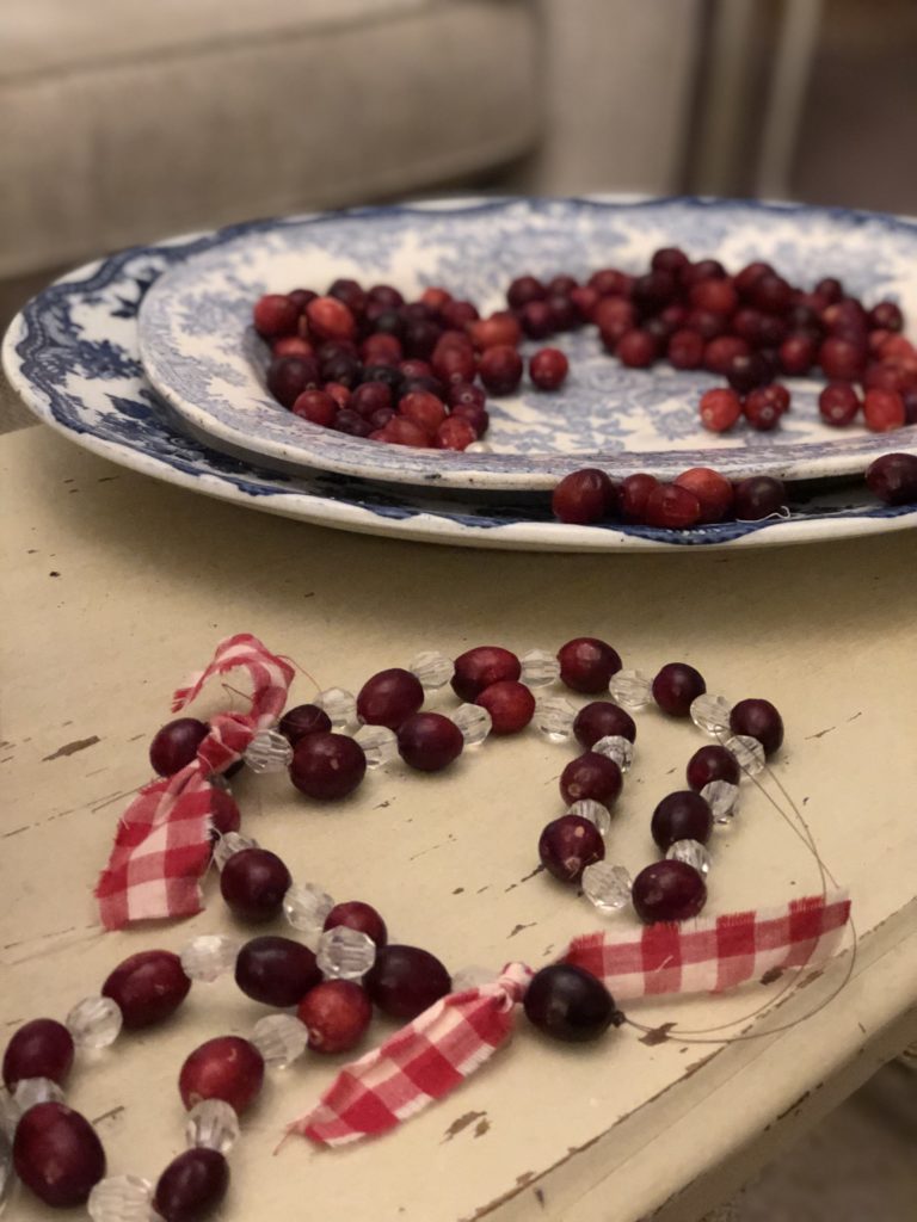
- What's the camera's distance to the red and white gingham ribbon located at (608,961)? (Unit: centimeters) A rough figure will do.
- around 42cm
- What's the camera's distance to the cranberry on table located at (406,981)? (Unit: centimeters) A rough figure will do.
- around 41cm
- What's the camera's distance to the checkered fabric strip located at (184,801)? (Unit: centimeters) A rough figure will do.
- around 46cm
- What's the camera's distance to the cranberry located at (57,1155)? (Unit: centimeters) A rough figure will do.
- around 37cm
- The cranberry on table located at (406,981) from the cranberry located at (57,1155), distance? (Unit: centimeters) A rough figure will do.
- around 7cm
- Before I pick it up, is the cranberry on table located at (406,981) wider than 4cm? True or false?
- false
